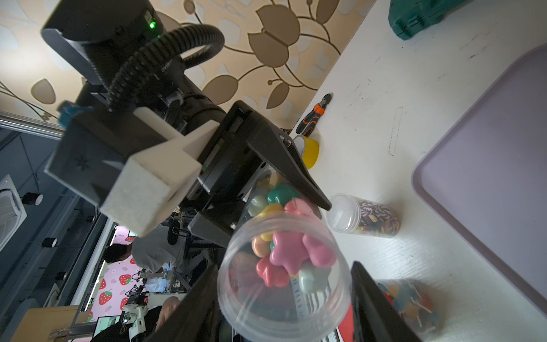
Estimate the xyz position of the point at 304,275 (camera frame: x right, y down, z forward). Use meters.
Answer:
(0.014, 0.054, 0.102)

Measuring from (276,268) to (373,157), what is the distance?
13.79 inches

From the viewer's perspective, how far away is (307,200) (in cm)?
13.3

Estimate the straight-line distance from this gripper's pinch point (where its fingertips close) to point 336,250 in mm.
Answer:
32

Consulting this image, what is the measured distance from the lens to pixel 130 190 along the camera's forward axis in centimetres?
7.6

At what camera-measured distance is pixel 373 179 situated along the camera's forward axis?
37.8 centimetres

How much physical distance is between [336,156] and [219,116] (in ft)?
1.186

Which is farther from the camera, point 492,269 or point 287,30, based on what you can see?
point 287,30

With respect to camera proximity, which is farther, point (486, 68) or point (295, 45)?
point (295, 45)

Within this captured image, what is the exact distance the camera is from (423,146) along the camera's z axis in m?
0.312

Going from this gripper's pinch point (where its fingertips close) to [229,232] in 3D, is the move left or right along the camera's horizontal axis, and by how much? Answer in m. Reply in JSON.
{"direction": "left", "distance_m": 0.039}

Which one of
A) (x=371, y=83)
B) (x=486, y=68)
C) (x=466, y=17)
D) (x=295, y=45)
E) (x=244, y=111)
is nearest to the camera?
(x=244, y=111)

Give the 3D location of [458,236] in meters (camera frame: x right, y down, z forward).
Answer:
(0.239, 0.086, 0.253)

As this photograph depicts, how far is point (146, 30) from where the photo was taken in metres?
0.142

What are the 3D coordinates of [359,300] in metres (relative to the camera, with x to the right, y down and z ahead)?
(0.034, 0.051, 0.079)

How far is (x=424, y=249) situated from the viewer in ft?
0.926

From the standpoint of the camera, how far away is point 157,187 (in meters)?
0.076

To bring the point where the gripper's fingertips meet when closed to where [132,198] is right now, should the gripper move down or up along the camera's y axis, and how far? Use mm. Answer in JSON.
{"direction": "up", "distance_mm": 39}

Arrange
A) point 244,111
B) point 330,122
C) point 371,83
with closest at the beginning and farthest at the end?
point 244,111
point 371,83
point 330,122

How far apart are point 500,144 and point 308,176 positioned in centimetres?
26.5

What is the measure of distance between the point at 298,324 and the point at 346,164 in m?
0.386

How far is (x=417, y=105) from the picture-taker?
33.5 cm

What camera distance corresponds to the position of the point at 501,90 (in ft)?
0.803

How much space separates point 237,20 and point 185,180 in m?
0.588

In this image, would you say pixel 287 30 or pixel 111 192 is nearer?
pixel 111 192

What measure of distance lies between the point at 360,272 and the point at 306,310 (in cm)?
3.6

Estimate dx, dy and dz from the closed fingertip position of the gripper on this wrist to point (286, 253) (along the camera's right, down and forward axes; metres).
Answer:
(0.004, -0.007, 0.008)
